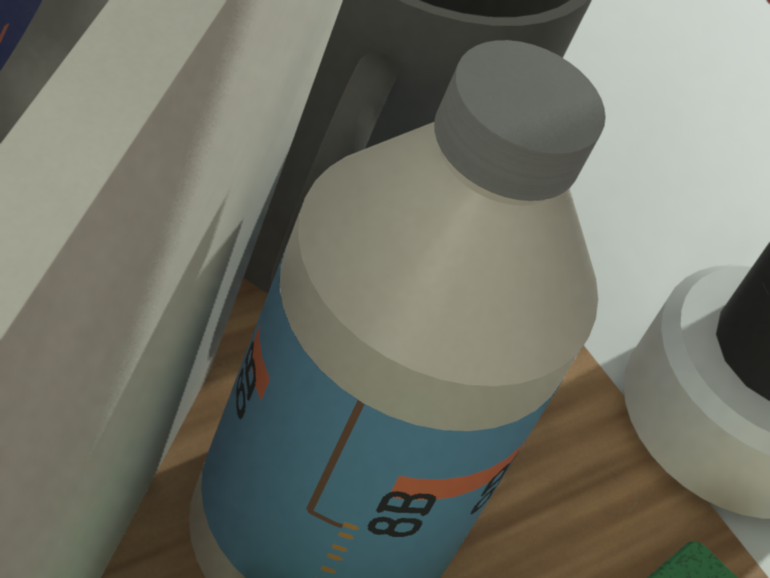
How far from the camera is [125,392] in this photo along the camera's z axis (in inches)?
11.22

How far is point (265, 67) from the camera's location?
0.907 ft

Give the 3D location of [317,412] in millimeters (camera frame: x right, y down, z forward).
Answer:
(-14, 26, 348)

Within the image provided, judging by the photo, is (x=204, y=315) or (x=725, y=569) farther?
(x=725, y=569)

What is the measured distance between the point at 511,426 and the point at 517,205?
0.173 ft

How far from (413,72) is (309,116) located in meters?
0.034

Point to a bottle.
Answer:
(409, 335)

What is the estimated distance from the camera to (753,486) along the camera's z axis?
459 millimetres

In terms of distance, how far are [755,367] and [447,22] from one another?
0.132 metres

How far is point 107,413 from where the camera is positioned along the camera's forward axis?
272 mm

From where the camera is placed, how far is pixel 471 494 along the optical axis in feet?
1.202

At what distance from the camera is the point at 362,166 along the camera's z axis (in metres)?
0.340

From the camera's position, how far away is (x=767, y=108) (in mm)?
602

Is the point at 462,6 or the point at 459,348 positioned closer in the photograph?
the point at 459,348

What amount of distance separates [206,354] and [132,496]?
4.4 cm

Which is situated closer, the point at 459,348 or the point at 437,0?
the point at 459,348

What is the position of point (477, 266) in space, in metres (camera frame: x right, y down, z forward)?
(0.018, -0.004, 0.321)

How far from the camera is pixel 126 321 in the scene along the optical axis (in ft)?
0.810
